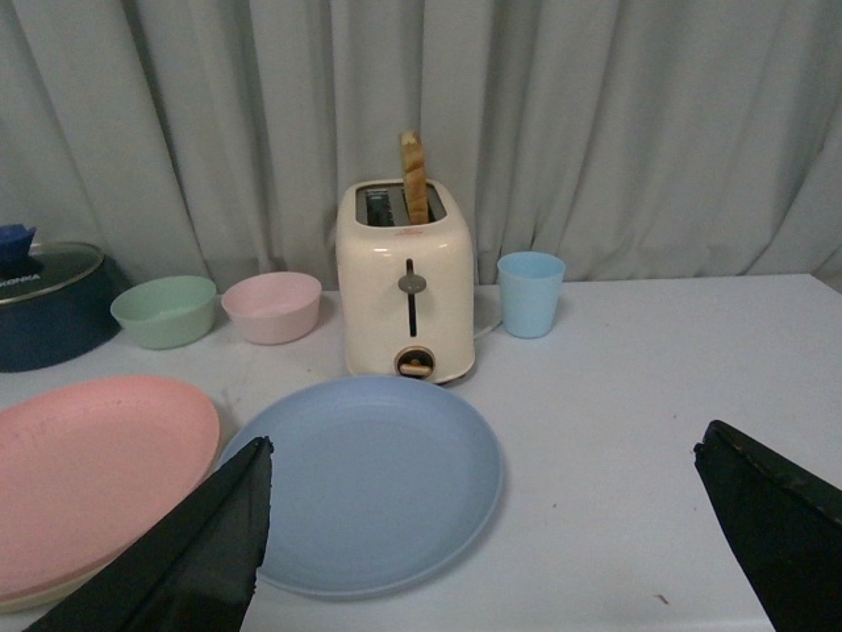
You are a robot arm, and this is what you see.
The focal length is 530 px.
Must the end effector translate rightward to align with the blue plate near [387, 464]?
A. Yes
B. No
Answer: B
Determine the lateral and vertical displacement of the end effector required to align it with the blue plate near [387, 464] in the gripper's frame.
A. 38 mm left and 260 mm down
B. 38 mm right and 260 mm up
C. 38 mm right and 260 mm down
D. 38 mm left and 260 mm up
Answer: A
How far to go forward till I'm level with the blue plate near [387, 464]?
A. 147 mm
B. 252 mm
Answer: B
